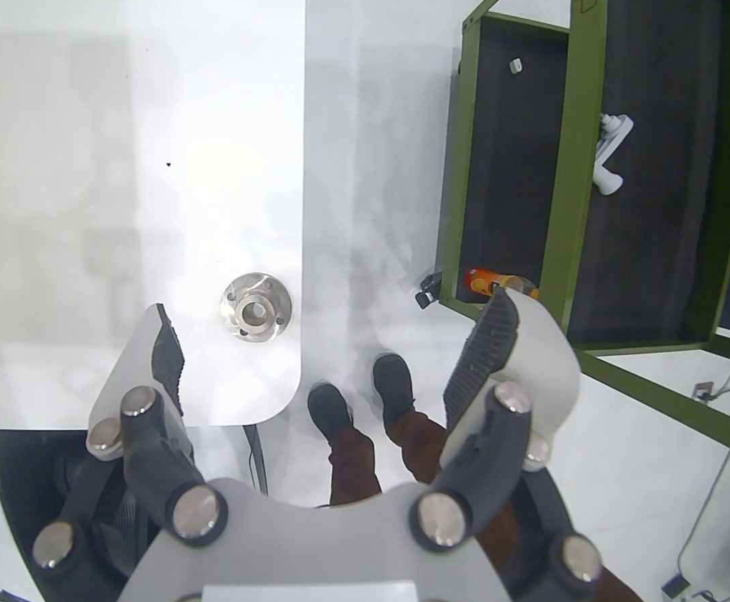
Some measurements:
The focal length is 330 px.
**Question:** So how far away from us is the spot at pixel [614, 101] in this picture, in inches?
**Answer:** 19.2

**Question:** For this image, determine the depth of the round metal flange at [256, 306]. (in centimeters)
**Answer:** 24.0

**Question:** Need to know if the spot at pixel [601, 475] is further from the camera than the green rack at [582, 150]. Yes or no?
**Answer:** Yes

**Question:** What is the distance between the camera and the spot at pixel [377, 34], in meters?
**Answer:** 0.758

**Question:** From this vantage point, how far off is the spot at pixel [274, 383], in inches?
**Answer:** 10.7

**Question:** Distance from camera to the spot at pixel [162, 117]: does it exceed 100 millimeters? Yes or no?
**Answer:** Yes

